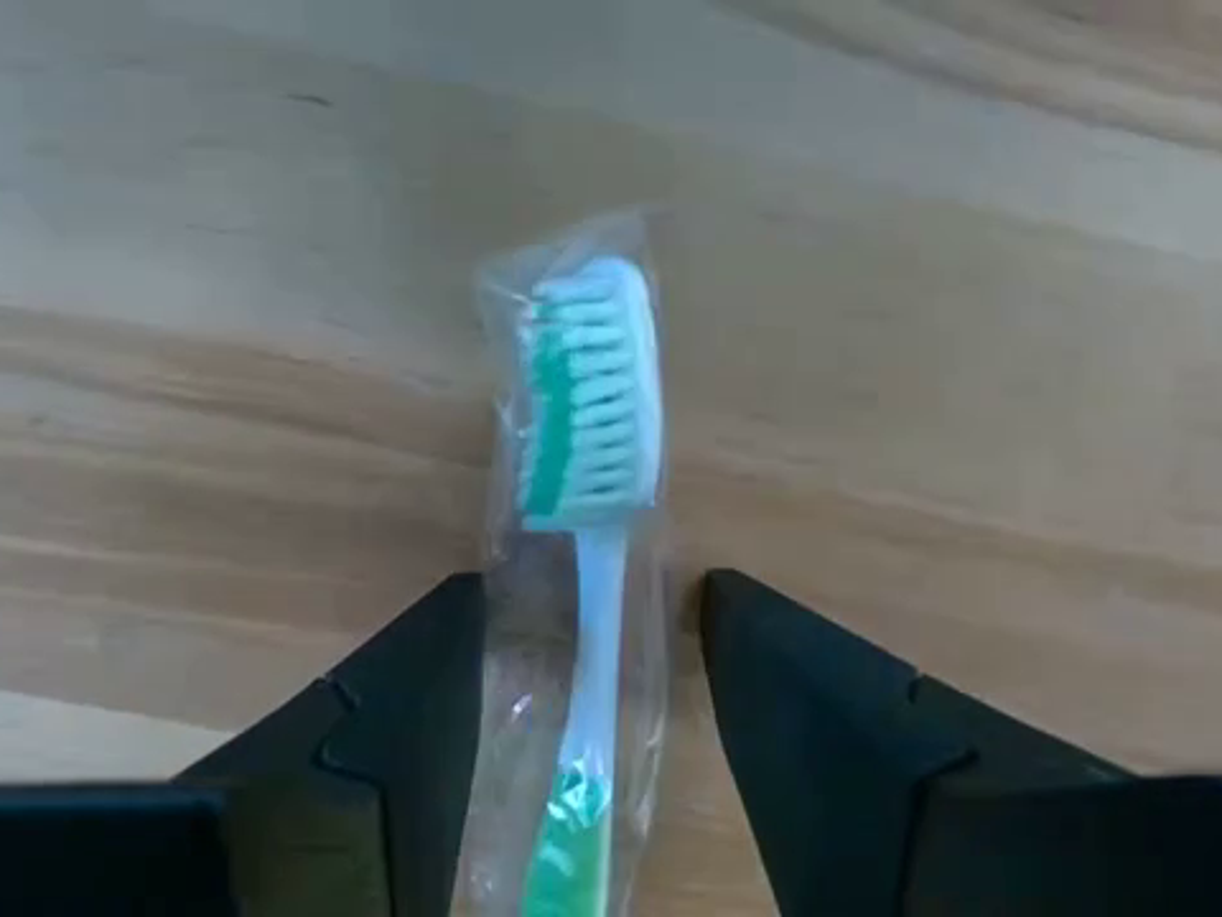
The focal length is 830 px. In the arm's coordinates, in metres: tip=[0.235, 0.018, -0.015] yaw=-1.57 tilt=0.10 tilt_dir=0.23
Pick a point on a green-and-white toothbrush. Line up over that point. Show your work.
Green-and-white toothbrush: at (584, 510)
Where the gripper would land: (607, 597)
Offset right in the picture: about -0.004 m
Offset up in the picture: about 0.014 m
Picture right, in the arm's axes = (cos(yaw), sin(yaw)) = (cos(-1.57), sin(-1.57)) = (0.001, -1.000)
Picture up, in the arm's axes = (-sin(yaw), cos(yaw)) = (1.000, 0.001)
Move = offset right * picture right + offset up * picture up = -0.004 * (0.001, -1.000) + 0.014 * (1.000, 0.001) = (0.014, 0.004) m
New position = tip + move = (0.235, 0.018) + (0.014, 0.004) = (0.249, 0.022) m
Length of the move = sqrt(0.014^2 + 0.004^2) = 0.015 m
Lined up already (within 0.02 m)? 0.015 < 0.02, so yes
